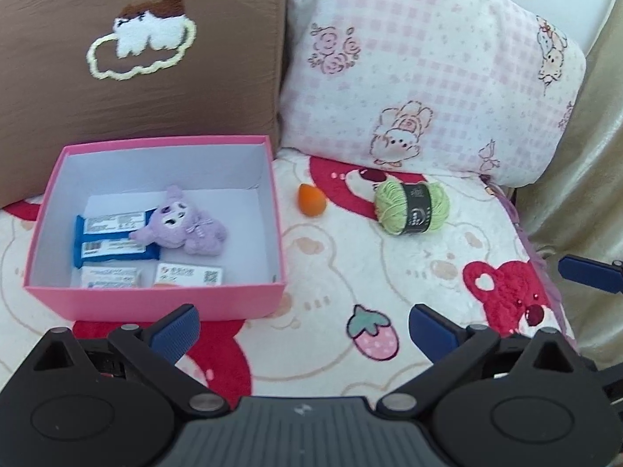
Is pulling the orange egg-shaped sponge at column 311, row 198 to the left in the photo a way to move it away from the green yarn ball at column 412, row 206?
yes

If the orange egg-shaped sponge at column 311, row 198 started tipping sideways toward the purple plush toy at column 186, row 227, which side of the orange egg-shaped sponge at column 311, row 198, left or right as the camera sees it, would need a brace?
left

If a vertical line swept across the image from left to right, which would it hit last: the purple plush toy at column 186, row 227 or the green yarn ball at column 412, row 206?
the green yarn ball

